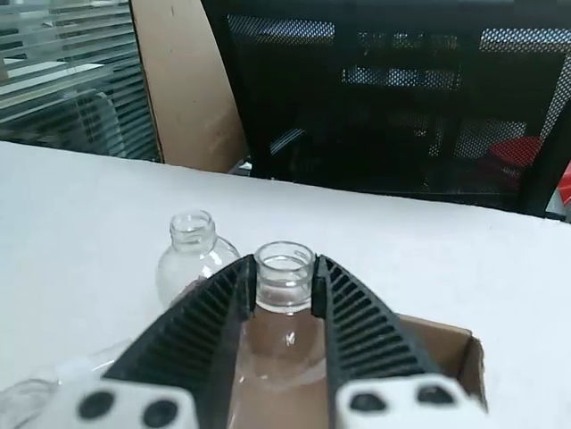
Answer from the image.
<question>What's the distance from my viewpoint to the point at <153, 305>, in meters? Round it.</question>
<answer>roughly 0.31 meters</answer>
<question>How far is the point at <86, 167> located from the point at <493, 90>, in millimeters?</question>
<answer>roughly 547 millimeters</answer>
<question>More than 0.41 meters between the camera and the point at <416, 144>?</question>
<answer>yes</answer>
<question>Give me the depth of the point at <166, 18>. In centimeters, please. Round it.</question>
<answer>roughly 140 centimeters</answer>
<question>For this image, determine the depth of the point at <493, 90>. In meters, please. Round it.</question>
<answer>roughly 0.55 meters</answer>
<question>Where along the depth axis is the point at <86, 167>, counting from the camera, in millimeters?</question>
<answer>roughly 515 millimeters</answer>
